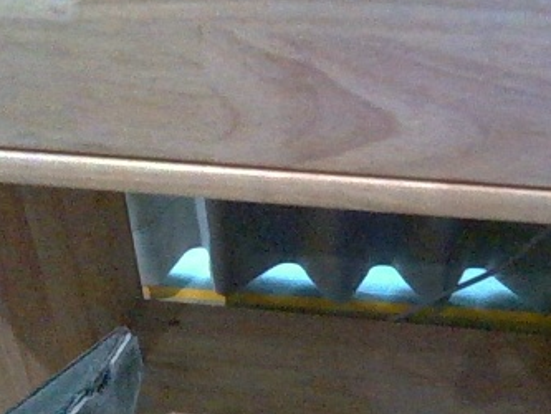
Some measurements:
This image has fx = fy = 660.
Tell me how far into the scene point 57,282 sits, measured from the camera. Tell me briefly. Looks like 567 millimetres.
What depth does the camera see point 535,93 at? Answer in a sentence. It's roughly 281 millimetres from the lens.
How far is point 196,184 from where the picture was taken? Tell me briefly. Somewhere near 339 millimetres.
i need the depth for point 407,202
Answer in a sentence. That's 320 millimetres.
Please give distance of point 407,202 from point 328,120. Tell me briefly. Roughly 56 millimetres.
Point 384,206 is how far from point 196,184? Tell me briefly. About 95 millimetres.
